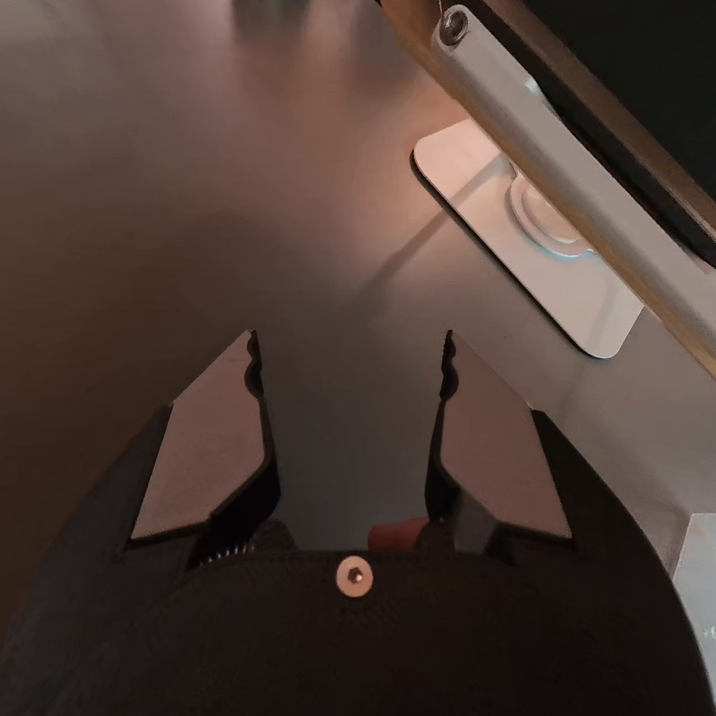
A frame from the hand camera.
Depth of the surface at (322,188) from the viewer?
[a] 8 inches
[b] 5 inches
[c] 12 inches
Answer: a
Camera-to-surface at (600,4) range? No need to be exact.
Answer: 5 inches
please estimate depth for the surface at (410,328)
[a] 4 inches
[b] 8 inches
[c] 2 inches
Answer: b
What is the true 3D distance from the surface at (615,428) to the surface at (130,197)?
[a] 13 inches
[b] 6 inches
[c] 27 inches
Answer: a
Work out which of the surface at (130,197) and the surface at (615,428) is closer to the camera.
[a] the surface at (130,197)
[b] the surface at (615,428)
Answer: a
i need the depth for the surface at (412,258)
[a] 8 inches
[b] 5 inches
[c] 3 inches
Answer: a
